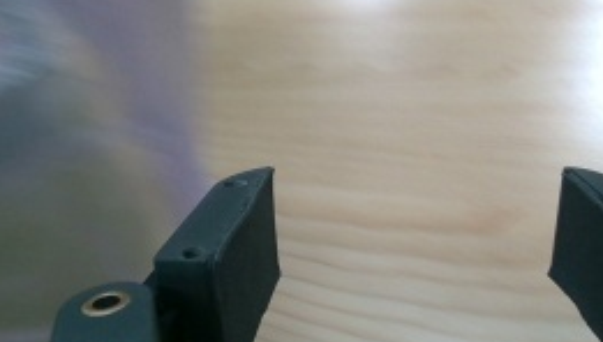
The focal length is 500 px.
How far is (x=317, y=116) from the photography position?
0.26 meters

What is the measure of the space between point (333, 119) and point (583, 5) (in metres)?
0.15

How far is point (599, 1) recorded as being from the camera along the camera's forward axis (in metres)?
0.26

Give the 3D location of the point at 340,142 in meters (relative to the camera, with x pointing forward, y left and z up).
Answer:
(0.244, -0.020, 0.014)

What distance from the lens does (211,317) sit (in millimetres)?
74

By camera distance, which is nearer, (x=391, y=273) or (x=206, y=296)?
(x=206, y=296)

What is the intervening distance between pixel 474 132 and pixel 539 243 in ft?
0.22

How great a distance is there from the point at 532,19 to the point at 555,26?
15 millimetres

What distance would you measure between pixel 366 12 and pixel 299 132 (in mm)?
120

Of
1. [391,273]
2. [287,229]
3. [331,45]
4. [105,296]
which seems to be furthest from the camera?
[331,45]

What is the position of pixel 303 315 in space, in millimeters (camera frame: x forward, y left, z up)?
(182, -1, -52)

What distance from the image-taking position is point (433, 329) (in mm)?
160

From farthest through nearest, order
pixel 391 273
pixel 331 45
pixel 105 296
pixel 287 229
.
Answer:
1. pixel 331 45
2. pixel 287 229
3. pixel 391 273
4. pixel 105 296

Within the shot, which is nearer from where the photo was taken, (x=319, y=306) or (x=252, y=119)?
(x=319, y=306)

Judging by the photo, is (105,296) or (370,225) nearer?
(105,296)

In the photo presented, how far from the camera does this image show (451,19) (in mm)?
292

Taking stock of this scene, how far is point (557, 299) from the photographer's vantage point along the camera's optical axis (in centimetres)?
15.2

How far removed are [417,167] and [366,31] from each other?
0.13 m

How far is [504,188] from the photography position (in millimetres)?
191

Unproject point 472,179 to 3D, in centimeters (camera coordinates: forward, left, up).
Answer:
(20.0, -7.1, -0.3)

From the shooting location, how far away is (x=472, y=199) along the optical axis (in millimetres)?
192

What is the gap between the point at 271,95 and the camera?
0.959ft

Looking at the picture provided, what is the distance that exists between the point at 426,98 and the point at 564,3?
107 millimetres
